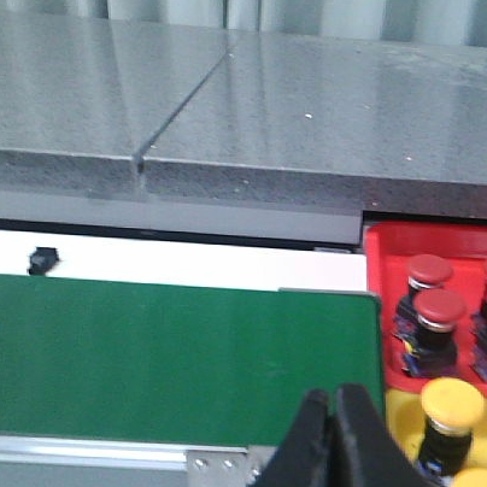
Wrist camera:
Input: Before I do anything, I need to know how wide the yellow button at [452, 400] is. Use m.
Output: 0.037 m
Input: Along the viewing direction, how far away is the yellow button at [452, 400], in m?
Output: 0.351 m
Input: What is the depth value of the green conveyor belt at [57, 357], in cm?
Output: 37.3 cm
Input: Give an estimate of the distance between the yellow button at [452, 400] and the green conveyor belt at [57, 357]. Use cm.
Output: 24.4 cm
